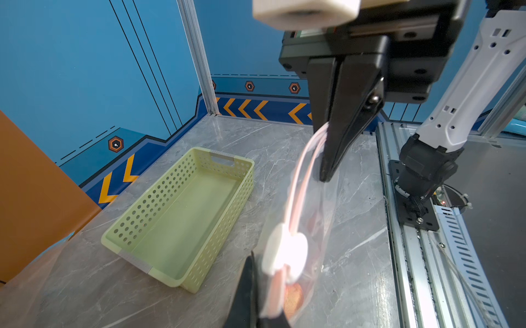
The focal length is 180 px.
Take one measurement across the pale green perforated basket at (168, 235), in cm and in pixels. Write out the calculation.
True size ≈ 30.2 cm
Edge pixels: (145, 272), (212, 150)
Size in the image = √((212 - 145)² + (272 - 150)²) = 139 px
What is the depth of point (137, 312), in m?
0.335
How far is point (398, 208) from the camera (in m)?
0.424
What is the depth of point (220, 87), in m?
0.863
